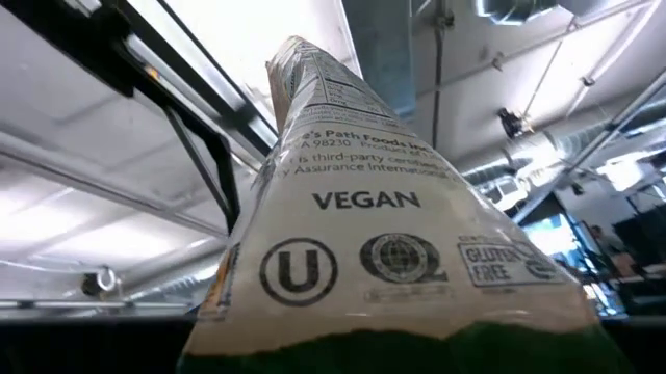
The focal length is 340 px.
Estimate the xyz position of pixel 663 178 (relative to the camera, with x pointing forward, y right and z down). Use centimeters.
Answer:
(410.3, 407.1, -13.7)

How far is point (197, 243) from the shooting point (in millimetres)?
3607

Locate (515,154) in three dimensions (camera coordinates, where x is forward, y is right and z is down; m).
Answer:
(4.412, 2.418, -0.461)

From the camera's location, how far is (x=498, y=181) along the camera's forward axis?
4672 mm

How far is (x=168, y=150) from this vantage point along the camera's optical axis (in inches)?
84.26

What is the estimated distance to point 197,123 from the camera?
80.1 centimetres

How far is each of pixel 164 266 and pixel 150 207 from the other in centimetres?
139.9

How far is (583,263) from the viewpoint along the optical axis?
4347 mm

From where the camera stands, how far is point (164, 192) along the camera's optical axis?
8.239 feet

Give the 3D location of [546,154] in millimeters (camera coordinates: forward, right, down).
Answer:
(4313, 2772, -452)

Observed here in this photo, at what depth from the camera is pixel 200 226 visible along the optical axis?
315.0cm

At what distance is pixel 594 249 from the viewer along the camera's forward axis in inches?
169.70

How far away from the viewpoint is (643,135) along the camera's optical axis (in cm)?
411.3
